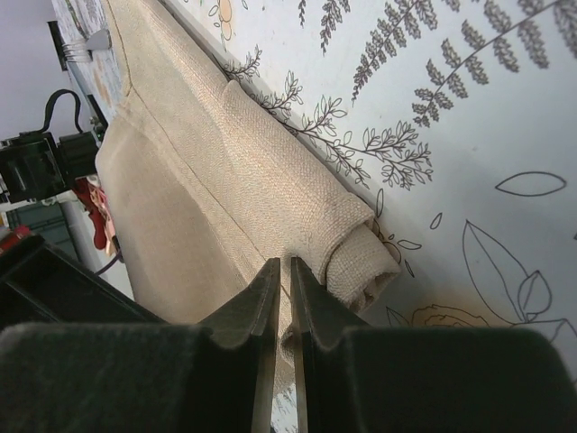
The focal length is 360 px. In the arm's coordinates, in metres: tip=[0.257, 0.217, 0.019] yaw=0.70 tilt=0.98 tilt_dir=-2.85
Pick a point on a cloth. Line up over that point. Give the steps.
Cloth: at (215, 193)
Where the gripper would land: (285, 266)
Error right in the image: about -0.069 m
Error up in the image: about 0.006 m
Image right, in the arm's axes = (cos(yaw), sin(yaw)) = (cos(0.70), sin(0.70)) = (0.765, 0.644)
Image up, in the arm's axes = (-sin(yaw), cos(yaw)) = (-0.644, 0.765)
Move = error right * image right + error up * image up = -0.069 * (0.765, 0.644) + 0.006 * (-0.644, 0.765) = (-0.057, -0.040) m
Goal = tip + move = (0.257, 0.217) + (-0.057, -0.040) = (0.200, 0.177) m
Length of the move = sqrt((-0.057)^2 + (-0.040)^2) = 0.070 m
Lined up before the move (within 0.02 m)? 0.070 >= 0.02, so no
